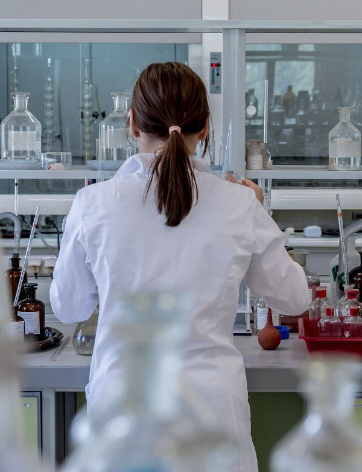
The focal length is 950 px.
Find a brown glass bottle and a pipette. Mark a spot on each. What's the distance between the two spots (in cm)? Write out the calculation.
Brown glass bottle: at (32, 314), depth ≈ 276.5 cm
Pipette: at (26, 255), depth ≈ 284.6 cm
Offset across the image ≈ 17.5 cm
Depth offset = 284.6 - 276.5 = 8.1 cm
Straight-line distance = sqrt(offset across the image^2 + depth offset^2) = sqrt(17.5^2 + 8.1^2) = 19.3 cm
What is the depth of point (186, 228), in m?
2.17
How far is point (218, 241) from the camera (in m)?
2.18
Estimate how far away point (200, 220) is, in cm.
218.6
